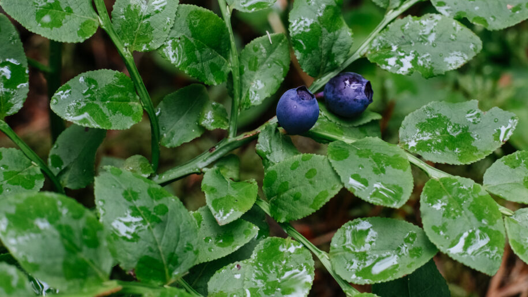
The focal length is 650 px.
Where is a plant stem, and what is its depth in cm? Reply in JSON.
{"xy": [122, 50], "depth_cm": 11.3}
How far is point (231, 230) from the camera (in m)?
0.110
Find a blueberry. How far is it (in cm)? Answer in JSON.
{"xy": [297, 110], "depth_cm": 11.0}
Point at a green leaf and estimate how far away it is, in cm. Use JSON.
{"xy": [456, 130], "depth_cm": 11.3}
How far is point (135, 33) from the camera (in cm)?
11.3
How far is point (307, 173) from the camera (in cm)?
11.0
